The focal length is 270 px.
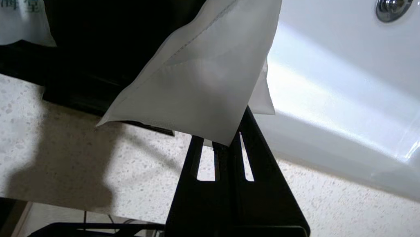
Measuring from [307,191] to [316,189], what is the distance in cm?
1.1

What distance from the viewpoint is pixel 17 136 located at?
214 millimetres

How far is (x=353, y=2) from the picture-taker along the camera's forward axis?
1.242 ft

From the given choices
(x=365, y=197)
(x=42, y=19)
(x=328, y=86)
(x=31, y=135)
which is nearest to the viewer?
(x=42, y=19)

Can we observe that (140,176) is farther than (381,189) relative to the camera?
No

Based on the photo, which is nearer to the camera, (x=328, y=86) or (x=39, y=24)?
(x=39, y=24)

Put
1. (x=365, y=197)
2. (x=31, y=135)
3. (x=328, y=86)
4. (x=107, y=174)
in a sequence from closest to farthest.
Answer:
(x=31, y=135) → (x=107, y=174) → (x=365, y=197) → (x=328, y=86)

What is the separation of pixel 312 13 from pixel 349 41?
0.086 metres

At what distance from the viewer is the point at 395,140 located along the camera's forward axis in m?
0.515

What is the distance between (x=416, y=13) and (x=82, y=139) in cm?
49.7

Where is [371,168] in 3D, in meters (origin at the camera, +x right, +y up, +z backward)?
(0.259, -0.081, -0.439)

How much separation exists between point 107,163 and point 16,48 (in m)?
0.128

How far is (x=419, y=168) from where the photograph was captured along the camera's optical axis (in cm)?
51.3

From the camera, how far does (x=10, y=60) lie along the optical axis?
0.154 metres

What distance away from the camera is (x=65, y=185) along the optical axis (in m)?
0.252

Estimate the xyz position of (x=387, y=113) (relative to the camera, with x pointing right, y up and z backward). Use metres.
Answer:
(0.319, 0.008, -0.487)

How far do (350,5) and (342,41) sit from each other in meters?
0.052

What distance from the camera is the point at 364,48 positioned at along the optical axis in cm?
42.2

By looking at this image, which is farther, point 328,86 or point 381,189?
point 328,86

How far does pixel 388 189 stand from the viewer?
14.88 inches

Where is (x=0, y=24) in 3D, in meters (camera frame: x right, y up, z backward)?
(-0.120, 0.053, -0.145)

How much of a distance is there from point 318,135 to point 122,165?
31.4cm

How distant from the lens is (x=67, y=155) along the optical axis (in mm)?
235
